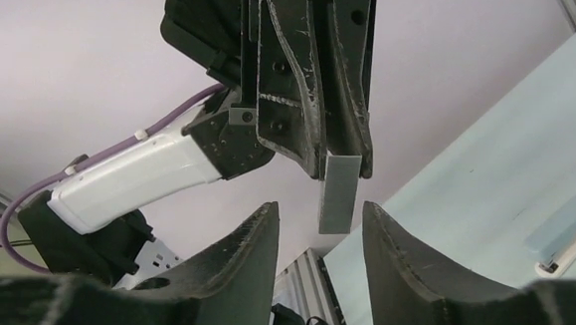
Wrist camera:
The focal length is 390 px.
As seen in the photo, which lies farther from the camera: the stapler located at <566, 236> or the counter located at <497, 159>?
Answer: the counter
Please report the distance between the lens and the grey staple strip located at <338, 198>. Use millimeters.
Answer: approximately 155 millimeters
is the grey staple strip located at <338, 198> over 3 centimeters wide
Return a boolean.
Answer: false
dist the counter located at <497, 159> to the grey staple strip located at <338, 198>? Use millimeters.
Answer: approximately 572 millimeters
